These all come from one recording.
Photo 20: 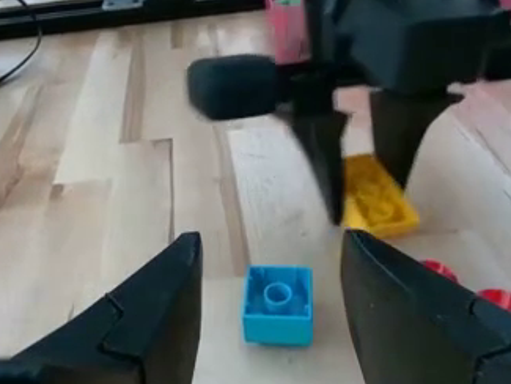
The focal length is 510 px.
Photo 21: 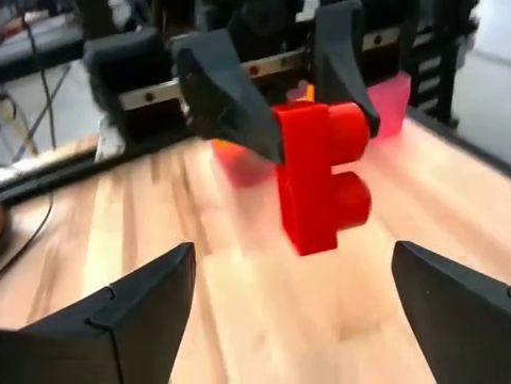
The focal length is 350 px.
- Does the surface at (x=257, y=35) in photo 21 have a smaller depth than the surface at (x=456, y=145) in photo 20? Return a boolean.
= True
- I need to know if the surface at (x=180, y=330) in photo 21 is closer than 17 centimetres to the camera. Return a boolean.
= True
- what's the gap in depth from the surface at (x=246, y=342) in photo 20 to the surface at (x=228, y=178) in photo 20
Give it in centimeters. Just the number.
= 10.5
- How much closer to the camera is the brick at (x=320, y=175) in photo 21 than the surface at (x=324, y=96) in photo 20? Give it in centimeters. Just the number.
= 13.5
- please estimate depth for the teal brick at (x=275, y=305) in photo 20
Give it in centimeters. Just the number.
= 23.7
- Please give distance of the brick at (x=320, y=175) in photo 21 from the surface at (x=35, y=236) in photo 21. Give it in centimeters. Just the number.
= 47.7
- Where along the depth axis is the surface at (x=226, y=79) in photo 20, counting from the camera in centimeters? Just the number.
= 23.7
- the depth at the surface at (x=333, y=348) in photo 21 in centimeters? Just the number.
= 25.4
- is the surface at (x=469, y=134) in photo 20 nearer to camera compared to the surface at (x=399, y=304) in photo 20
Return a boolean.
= False
